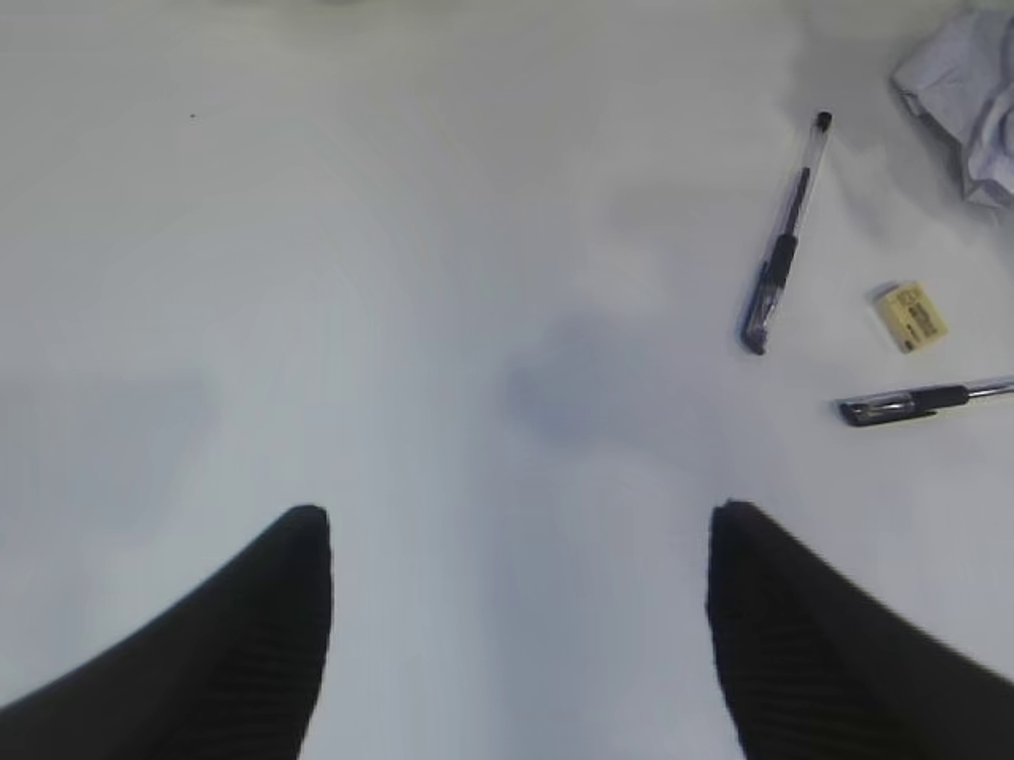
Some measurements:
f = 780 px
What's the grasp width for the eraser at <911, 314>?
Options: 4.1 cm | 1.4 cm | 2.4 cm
2.4 cm
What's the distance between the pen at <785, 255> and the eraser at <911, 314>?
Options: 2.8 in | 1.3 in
2.8 in
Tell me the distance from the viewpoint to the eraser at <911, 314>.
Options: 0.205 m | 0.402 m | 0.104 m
0.402 m
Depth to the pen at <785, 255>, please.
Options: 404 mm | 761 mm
404 mm
